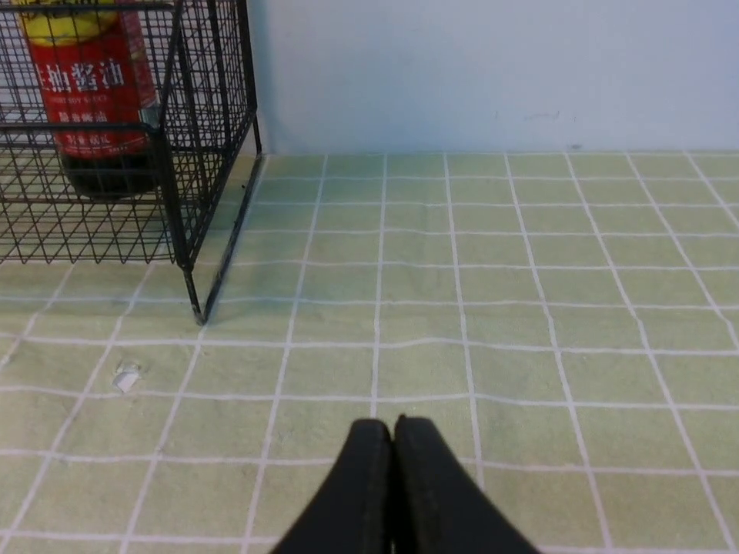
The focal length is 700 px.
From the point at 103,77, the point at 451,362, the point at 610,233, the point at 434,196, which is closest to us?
the point at 451,362

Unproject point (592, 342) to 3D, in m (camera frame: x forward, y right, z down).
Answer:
(0.373, 0.119, 0.035)

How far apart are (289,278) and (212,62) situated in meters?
0.153

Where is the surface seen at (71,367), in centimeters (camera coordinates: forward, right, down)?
(36.7, -15.6, 4.8)

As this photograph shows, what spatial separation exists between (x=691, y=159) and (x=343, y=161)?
0.274m

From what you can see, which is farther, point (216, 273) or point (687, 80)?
point (687, 80)

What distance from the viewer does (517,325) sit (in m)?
0.386

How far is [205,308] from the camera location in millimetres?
401

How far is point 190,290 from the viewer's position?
37.4 centimetres

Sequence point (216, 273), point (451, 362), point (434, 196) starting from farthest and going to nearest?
point (434, 196)
point (216, 273)
point (451, 362)

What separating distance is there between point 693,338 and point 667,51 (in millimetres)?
254

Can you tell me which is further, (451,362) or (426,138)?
(426,138)

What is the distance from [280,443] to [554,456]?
124mm

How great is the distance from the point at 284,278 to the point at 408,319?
86 millimetres

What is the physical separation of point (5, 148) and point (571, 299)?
468 millimetres

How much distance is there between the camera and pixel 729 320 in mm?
386

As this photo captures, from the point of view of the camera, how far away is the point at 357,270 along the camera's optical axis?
43.5cm

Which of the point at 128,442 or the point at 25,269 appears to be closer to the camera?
the point at 128,442

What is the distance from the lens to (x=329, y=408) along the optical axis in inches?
13.27

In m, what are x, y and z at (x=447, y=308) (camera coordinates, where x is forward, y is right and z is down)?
(0.401, 0.045, 0.018)

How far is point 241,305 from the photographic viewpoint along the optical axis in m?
0.408

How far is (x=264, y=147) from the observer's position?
58.2cm

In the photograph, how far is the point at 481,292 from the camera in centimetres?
41.3
